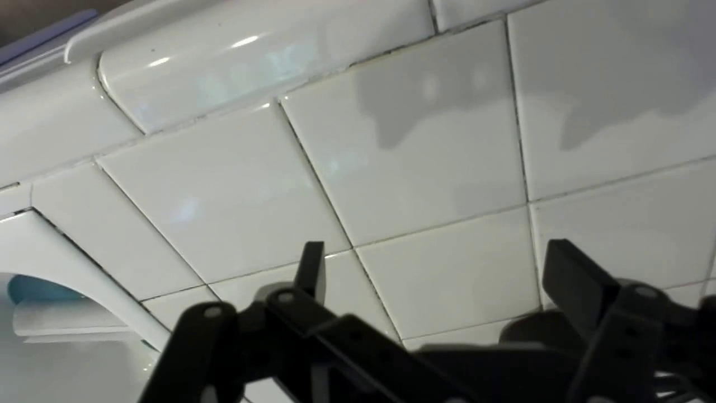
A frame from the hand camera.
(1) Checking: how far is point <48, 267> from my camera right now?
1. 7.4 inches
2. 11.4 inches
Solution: 2
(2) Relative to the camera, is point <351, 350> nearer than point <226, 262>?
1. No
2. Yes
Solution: 2
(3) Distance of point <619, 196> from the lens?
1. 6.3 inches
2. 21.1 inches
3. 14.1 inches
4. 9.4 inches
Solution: 4
